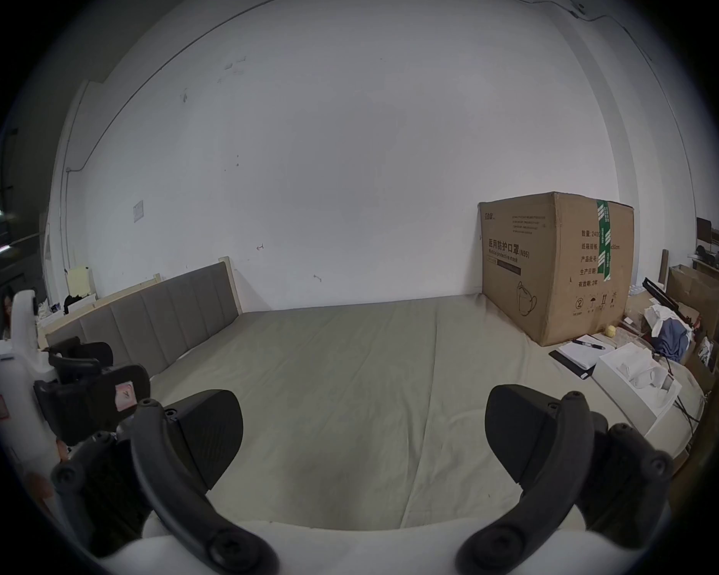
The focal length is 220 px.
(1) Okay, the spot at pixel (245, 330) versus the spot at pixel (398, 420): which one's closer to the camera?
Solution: the spot at pixel (398, 420)
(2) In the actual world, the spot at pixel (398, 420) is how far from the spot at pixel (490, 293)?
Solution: approx 33.9 inches
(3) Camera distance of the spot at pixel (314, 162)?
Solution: The spot at pixel (314, 162) sits about 40.6 inches away.
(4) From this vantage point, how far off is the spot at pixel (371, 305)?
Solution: That's 45.3 inches.
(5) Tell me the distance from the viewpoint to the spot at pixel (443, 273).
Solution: It's about 44.1 inches away.
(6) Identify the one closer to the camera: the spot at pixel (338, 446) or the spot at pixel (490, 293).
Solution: The spot at pixel (338, 446) is nearer.
